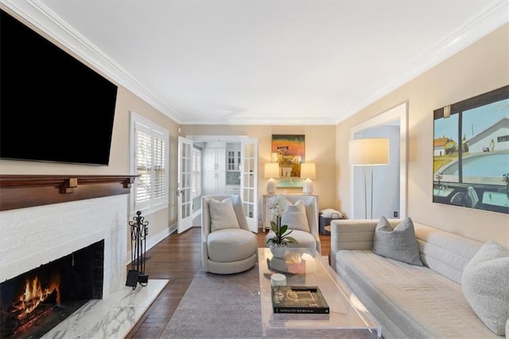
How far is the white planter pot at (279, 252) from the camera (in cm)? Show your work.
Edges: (269, 248), (286, 248)
Physical size ~ 16.6 cm
Size in pixels = 286 - 269 = 17 px
Focal length ~ 220 px
Depth = focal length * physical size / size in pixels = 220 * 16.6 / 17 = 214.8 cm
